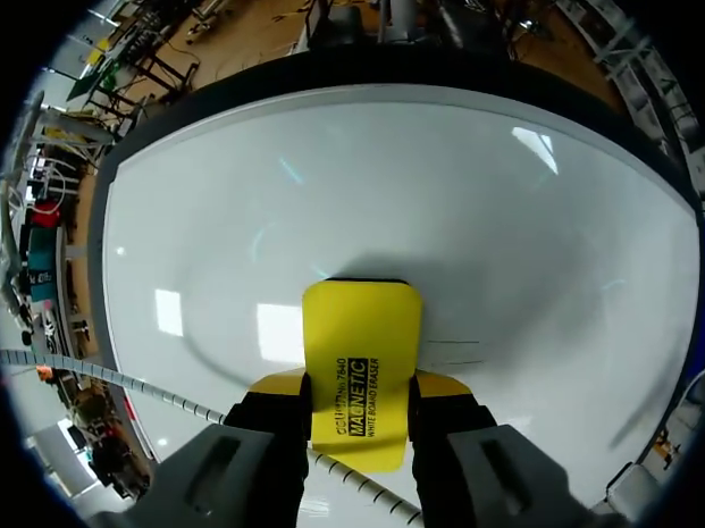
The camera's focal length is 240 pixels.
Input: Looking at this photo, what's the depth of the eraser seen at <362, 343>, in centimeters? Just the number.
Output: 8.9
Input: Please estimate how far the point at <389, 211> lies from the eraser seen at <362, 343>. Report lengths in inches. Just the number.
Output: 2.6
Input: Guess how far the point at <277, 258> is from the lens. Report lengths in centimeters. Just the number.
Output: 13.0
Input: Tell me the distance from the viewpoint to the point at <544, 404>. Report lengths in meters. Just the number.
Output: 0.102
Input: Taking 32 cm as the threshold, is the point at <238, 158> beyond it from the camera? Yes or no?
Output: No
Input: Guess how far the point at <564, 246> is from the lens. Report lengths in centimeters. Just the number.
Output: 10.0
